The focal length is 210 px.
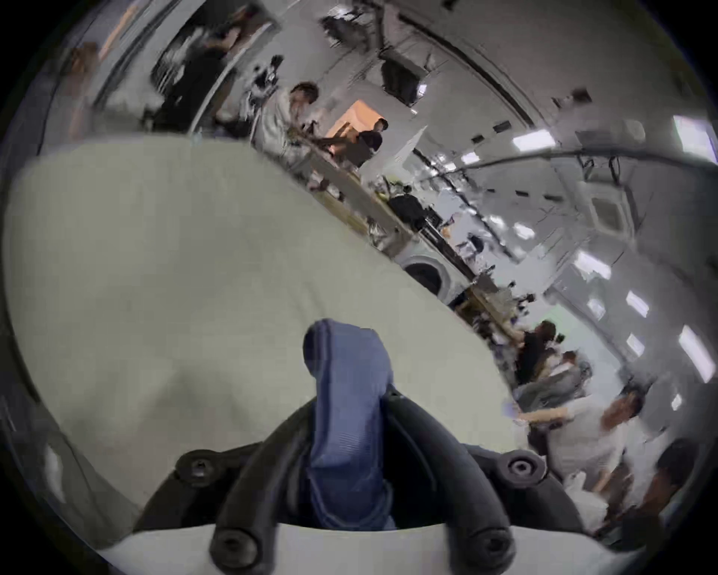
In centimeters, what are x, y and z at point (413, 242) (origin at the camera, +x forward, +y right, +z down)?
(142.3, 37.2, -31.5)

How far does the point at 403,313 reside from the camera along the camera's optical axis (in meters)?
0.77

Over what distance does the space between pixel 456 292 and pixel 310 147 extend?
1511mm

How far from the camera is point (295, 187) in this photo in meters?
0.83

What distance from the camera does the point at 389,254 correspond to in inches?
58.44

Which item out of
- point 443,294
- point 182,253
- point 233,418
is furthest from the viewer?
point 443,294

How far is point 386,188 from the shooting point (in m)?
1.39

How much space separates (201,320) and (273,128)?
1665 millimetres

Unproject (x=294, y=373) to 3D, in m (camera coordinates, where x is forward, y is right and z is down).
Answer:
(0.283, -0.093, 0.123)

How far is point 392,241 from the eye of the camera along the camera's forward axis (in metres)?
1.43

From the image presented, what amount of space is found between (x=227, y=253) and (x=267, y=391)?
0.23 meters

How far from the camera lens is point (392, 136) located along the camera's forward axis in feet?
16.27

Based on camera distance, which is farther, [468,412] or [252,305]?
[468,412]

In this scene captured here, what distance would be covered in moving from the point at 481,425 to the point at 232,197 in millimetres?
1099

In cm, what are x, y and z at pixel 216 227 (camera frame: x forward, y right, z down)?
(32.4, -26.2, -11.1)

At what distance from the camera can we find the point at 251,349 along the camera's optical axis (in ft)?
0.84

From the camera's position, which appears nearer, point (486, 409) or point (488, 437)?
point (488, 437)

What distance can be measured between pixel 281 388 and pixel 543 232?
8.71 meters

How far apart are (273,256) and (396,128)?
6.35m

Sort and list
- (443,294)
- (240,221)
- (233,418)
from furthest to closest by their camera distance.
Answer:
(443,294)
(240,221)
(233,418)

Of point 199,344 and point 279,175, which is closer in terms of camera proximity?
point 199,344

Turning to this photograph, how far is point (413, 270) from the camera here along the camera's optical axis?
1549 mm

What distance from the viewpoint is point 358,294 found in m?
0.59
